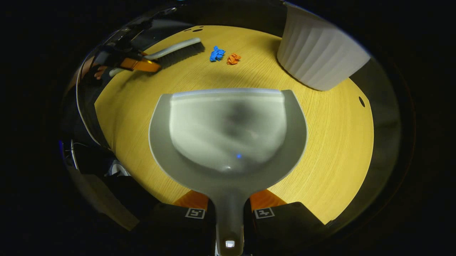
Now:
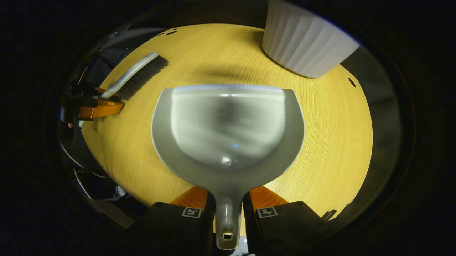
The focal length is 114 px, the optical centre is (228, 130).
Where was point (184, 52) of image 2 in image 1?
[206, 52]
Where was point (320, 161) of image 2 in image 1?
[311, 172]
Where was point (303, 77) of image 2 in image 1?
[310, 88]
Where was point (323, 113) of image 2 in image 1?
[323, 125]
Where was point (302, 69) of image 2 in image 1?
[310, 79]
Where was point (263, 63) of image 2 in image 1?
[273, 71]
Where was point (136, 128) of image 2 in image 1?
[147, 109]
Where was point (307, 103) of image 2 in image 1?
[309, 113]
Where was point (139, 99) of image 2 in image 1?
[157, 85]
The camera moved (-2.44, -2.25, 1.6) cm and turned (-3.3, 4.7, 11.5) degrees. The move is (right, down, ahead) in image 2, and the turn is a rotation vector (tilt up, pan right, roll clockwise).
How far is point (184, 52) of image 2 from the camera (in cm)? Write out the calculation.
In image 1: (206, 52)
Lens distortion: too large to triangulate
Depth ≈ 23.0 cm
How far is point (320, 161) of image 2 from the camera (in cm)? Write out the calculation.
In image 1: (311, 172)
Lens distortion: too large to triangulate
Depth ≈ 17.4 cm
